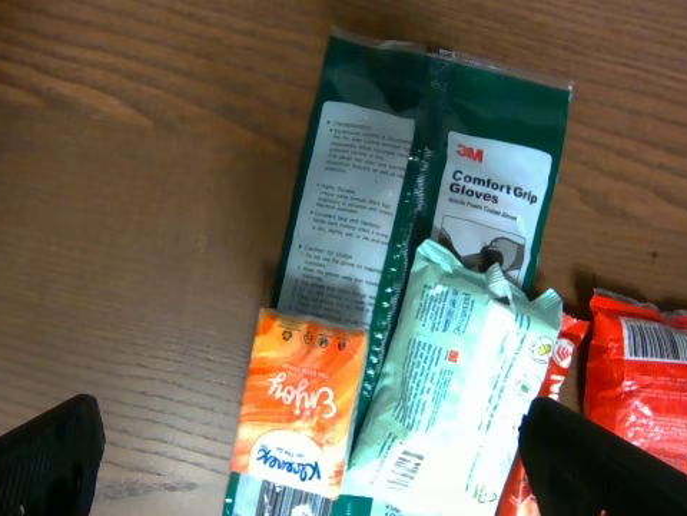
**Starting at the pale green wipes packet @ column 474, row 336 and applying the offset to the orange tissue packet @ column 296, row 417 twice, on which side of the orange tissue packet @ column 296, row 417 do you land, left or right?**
left

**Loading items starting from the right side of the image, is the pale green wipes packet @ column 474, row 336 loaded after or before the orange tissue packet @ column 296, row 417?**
before

